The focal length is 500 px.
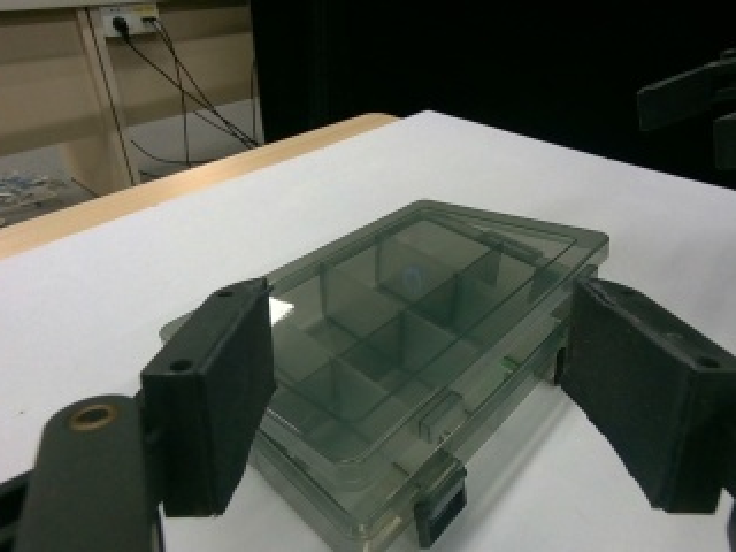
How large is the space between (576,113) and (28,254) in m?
1.014

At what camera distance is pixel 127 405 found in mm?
67

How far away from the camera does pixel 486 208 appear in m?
0.445

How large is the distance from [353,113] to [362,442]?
4.987ft

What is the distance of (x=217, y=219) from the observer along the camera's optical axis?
418 mm

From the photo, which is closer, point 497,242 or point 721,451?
point 721,451

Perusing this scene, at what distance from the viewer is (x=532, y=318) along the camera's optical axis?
214 mm

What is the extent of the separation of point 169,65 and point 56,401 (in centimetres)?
166.2

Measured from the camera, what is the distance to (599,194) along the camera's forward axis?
0.474 meters

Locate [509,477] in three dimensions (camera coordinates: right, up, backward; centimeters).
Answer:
(6.4, -9.1, -22.3)

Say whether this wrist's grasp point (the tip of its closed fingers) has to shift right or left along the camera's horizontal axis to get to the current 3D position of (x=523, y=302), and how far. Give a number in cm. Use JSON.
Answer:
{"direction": "right", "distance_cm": 5.6}

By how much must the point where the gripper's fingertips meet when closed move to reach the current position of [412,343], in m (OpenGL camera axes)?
(0.011, -0.028, -0.147)

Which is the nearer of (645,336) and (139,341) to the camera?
(645,336)

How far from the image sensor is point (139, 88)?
5.319ft

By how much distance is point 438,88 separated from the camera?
1.286 metres

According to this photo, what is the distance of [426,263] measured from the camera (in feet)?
0.978

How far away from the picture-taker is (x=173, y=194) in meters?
0.505

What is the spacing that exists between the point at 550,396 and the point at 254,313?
0.217 metres

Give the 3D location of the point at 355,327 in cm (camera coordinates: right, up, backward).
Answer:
(-0.7, -3.0, -29.0)

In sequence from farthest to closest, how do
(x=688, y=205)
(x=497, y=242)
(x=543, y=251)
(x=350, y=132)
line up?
(x=350, y=132) → (x=688, y=205) → (x=497, y=242) → (x=543, y=251)

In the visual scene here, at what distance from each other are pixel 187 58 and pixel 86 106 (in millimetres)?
365

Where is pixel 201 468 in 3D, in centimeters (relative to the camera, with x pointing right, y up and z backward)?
(-2.3, -2.7, -7.1)

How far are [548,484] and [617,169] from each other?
0.413 metres

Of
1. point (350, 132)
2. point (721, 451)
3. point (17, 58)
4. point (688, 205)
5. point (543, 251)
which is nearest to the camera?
point (721, 451)

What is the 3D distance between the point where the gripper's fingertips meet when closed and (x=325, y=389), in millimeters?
126

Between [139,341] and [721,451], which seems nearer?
[721,451]

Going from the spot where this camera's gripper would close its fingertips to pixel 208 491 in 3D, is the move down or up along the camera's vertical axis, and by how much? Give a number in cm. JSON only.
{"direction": "down", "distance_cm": 2.3}
